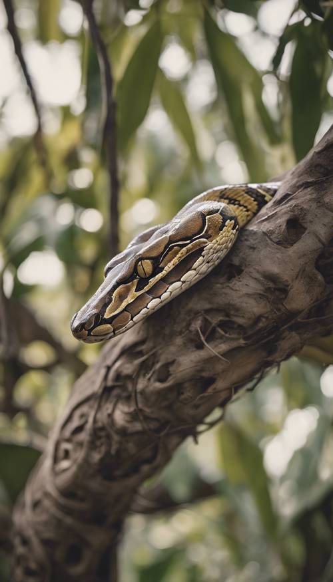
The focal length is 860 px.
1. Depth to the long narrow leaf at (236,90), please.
28.5 inches
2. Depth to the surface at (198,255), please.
20.8 inches
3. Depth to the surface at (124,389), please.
23.2 inches
